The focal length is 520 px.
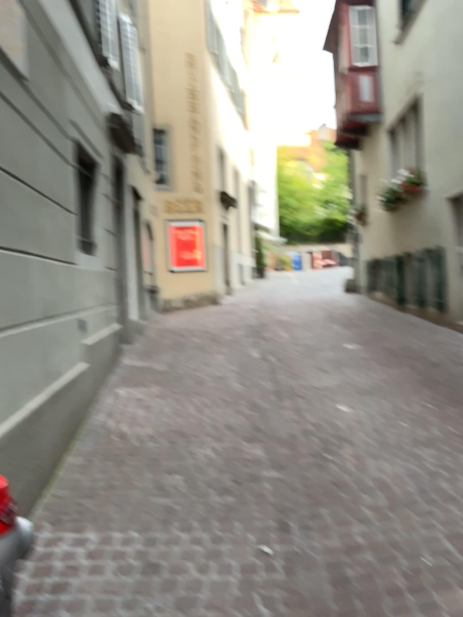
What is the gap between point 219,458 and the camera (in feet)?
11.5

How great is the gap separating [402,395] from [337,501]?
2.01m

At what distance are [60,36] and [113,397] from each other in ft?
10.1

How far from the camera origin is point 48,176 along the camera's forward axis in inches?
138

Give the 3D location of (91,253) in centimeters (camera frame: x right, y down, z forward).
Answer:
(-132, -50, 489)

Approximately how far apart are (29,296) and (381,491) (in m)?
2.28

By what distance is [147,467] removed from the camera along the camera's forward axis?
11.0 feet

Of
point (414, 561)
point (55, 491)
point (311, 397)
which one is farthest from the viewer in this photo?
point (311, 397)

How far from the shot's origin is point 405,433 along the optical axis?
3748mm

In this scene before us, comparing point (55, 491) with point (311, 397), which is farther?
point (311, 397)

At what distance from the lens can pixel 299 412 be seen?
14.4 ft

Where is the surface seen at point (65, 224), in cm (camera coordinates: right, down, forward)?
(-126, -62, 393)

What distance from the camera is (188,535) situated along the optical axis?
2549 millimetres

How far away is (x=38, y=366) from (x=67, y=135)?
2.02 meters

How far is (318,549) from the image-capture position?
95.2 inches

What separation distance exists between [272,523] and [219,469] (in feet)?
2.35

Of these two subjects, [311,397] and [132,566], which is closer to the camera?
[132,566]

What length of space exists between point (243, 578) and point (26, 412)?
1384 mm

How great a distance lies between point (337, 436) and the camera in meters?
3.81

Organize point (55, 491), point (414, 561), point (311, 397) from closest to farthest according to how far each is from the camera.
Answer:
point (414, 561)
point (55, 491)
point (311, 397)

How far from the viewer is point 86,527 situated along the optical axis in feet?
8.61

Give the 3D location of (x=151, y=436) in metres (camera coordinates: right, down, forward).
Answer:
(-0.61, 0.98, 3.92)
